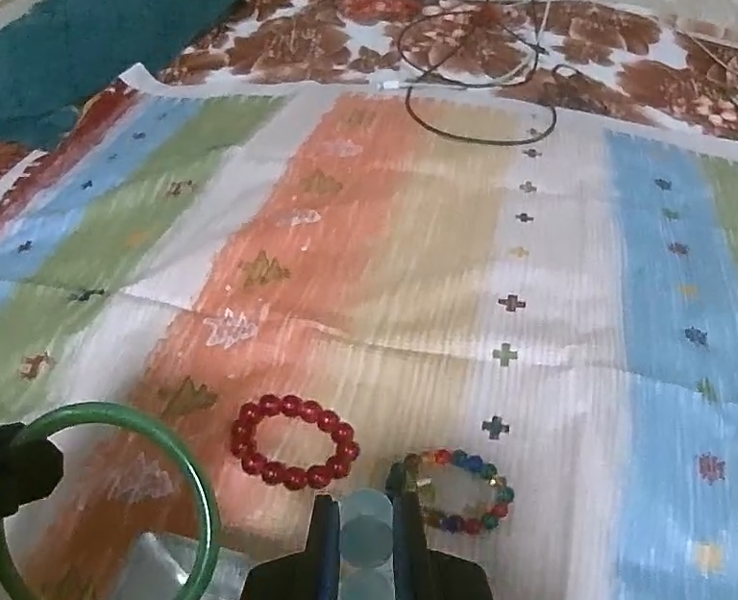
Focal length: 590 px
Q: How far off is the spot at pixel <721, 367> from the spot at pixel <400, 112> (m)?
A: Close to 0.448 m.
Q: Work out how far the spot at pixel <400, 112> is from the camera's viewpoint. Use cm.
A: Estimated at 66.0 cm.
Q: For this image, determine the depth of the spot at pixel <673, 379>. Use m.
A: The camera is 0.355 m from the spot at pixel <673, 379>.
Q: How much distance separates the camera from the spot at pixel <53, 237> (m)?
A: Estimated at 0.522 m.
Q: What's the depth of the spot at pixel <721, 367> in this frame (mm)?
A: 361 mm from the camera.
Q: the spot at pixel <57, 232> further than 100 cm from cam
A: nope
